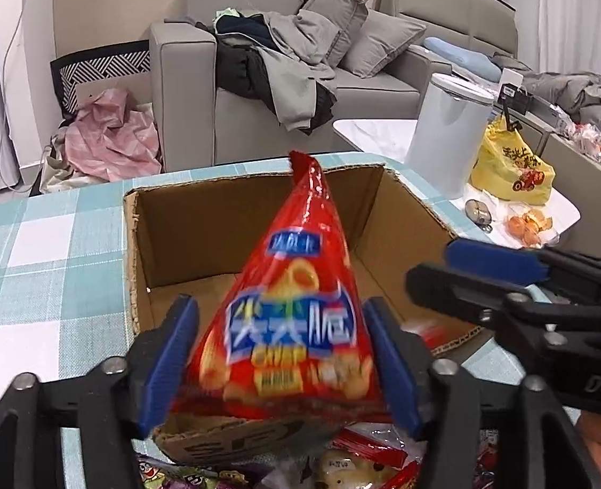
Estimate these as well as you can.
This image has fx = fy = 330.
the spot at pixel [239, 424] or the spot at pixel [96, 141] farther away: The spot at pixel [96, 141]
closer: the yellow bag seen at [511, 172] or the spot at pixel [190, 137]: The yellow bag seen at [511, 172]
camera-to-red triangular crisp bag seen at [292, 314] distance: 0.092 m
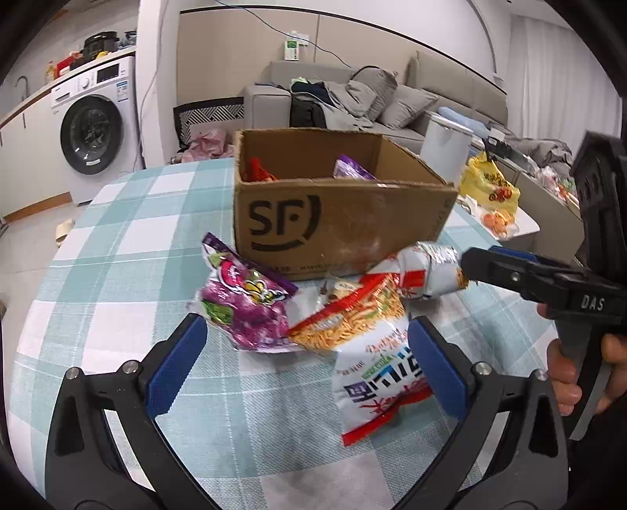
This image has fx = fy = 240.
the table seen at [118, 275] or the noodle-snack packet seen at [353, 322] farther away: The table
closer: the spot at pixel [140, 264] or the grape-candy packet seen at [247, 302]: The grape-candy packet seen at [247, 302]
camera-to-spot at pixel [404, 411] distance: 0.158 m
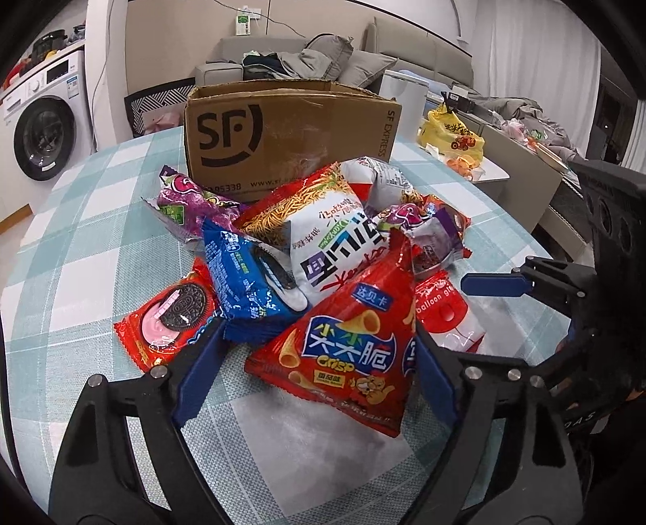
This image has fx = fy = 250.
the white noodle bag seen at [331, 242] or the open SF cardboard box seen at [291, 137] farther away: The open SF cardboard box
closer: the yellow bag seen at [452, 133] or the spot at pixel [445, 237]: The spot at pixel [445, 237]
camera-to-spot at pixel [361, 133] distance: 0.253 m
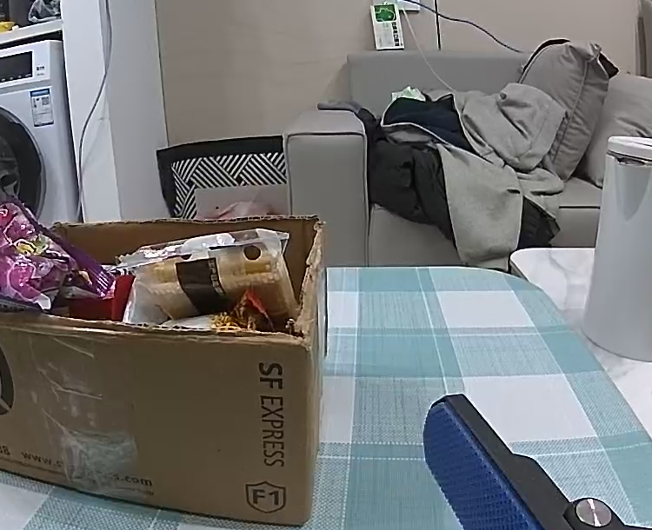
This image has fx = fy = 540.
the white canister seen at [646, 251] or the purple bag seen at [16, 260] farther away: The white canister
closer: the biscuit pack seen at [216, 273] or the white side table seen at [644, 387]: The biscuit pack
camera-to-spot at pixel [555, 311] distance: 0.504 m
